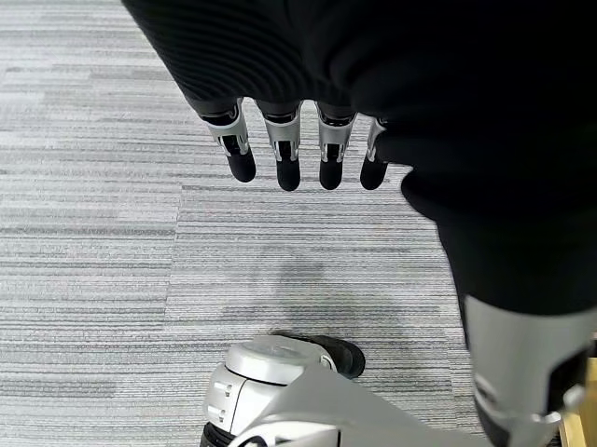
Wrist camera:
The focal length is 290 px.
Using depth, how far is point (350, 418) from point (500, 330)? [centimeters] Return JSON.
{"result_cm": 14.1}
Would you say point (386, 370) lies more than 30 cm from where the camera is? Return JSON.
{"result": true}
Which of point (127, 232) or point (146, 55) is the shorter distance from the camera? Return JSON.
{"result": "point (127, 232)"}
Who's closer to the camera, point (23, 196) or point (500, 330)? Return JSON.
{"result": "point (500, 330)"}
